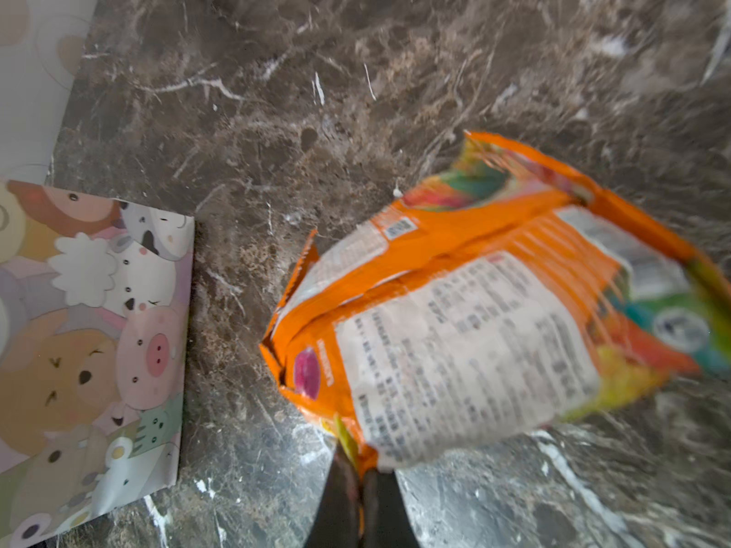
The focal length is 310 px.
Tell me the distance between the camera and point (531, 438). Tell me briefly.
Around 14.3 cm.
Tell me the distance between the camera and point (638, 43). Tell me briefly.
Around 13.9 cm.
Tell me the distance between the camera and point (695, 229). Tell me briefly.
Around 12.5 cm.
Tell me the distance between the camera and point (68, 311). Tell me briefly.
Around 17.5 cm.
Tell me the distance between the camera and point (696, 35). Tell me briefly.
Around 13.1 cm.
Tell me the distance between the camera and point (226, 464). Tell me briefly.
Around 22.7 cm.
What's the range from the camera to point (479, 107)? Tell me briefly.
16.8 cm or so.
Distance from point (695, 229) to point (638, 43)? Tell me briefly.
8.3 cm
